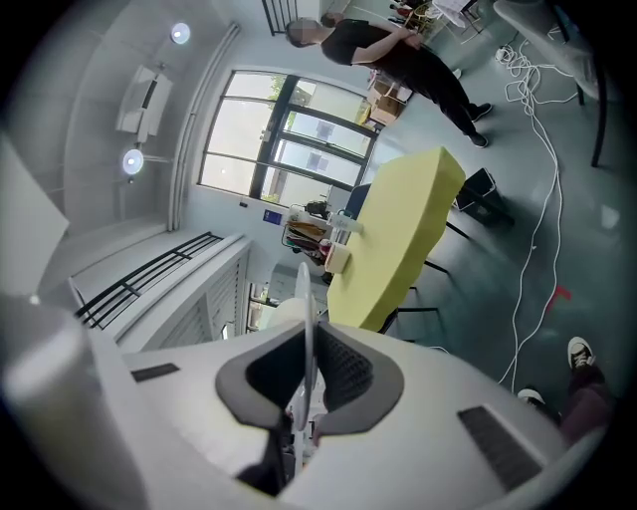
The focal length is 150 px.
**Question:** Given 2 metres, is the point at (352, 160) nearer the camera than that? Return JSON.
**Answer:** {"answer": false}

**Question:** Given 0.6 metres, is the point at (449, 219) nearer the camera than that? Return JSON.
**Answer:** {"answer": false}

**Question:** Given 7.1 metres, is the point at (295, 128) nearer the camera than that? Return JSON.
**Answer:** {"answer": true}

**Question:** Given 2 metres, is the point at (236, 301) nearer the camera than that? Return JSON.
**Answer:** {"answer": false}

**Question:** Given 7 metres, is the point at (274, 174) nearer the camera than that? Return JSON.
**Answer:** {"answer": true}

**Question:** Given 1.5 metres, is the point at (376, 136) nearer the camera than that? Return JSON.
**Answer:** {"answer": false}

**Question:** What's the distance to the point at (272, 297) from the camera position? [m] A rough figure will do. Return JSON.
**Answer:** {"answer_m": 4.0}

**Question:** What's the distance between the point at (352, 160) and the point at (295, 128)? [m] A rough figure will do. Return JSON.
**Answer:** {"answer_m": 1.7}

